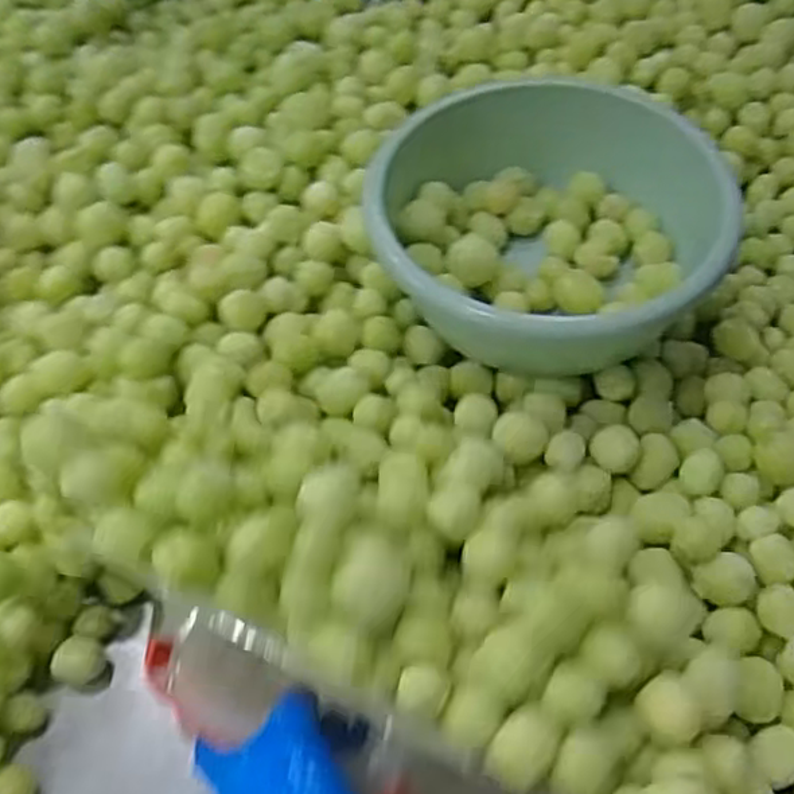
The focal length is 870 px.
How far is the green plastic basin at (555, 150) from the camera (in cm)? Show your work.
Opposite edges: (365, 226), (743, 226)
Actual size ≈ 26.5 cm
Apparent size = 743 - 365 = 378 px
Distance = focal length · actual size / apparent size = 870 · 26.5 / 378 = 61.0 cm
